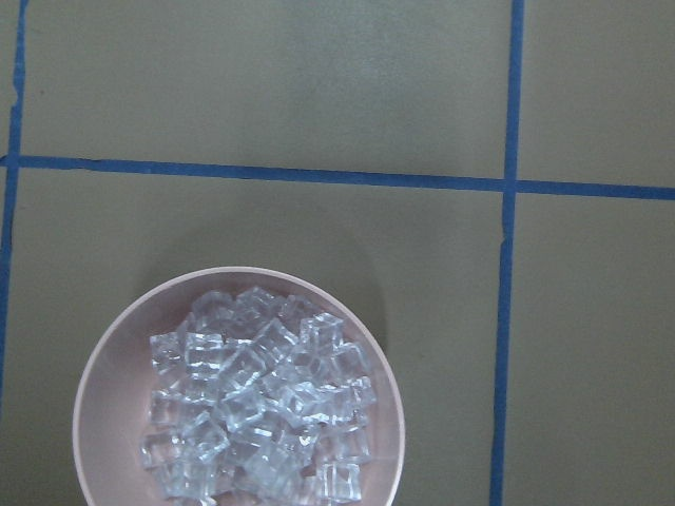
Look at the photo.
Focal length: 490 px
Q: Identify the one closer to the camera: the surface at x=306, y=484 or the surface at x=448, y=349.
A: surface at x=306, y=484
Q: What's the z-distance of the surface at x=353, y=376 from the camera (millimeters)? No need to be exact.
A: 337
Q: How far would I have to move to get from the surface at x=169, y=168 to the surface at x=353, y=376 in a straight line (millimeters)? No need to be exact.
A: 223
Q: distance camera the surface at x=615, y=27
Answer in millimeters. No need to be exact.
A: 392
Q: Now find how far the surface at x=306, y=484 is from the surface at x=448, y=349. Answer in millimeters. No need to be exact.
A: 147
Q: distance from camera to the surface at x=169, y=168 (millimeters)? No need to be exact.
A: 398
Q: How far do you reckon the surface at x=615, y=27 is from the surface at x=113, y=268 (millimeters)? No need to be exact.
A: 451
